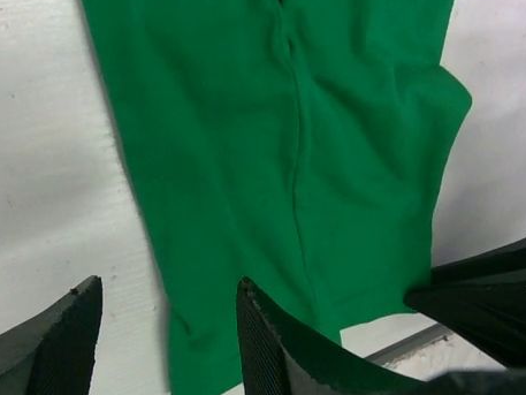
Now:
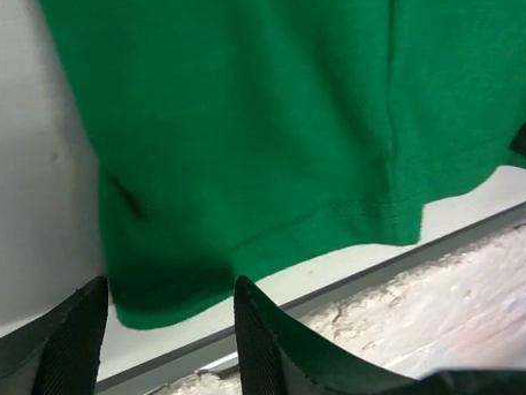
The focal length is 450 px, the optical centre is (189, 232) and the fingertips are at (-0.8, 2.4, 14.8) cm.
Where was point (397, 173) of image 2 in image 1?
[318, 309]
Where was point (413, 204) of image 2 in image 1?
[333, 328]
